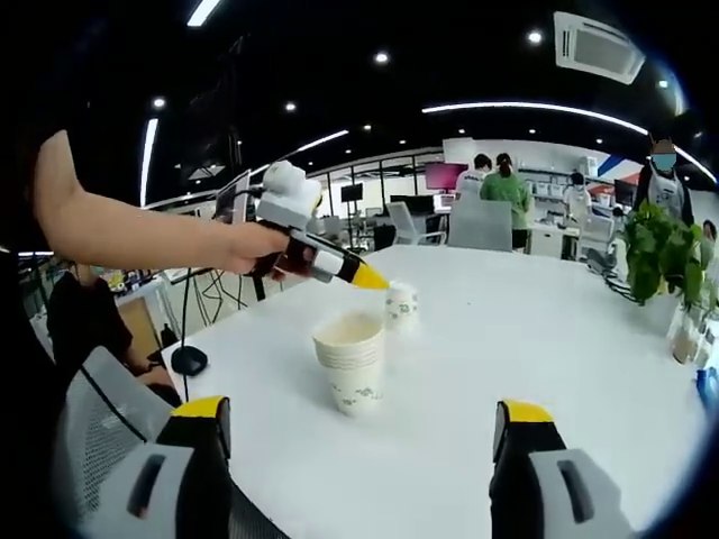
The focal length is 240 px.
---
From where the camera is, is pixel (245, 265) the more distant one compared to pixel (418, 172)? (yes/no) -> No
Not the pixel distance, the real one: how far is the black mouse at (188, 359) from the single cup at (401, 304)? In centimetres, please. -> 41.3 cm
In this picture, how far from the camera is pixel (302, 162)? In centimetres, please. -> 510.2 cm
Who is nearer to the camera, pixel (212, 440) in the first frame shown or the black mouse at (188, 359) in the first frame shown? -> Pixel (212, 440) in the first frame shown
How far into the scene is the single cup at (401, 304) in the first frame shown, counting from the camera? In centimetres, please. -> 41.1 cm
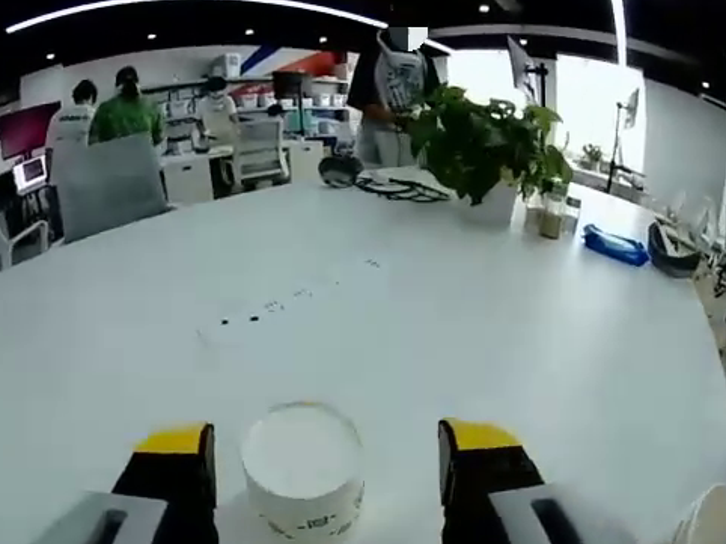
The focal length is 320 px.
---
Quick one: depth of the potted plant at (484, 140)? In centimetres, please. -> 52.6 cm
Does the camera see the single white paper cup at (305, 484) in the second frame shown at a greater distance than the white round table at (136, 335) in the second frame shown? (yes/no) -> No
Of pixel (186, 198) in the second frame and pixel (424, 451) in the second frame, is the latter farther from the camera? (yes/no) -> No
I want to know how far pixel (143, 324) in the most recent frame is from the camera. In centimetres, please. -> 30.8 cm
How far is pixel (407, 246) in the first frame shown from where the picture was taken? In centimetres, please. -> 124.8 cm
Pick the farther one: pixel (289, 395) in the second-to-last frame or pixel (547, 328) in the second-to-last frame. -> Pixel (547, 328) in the second-to-last frame
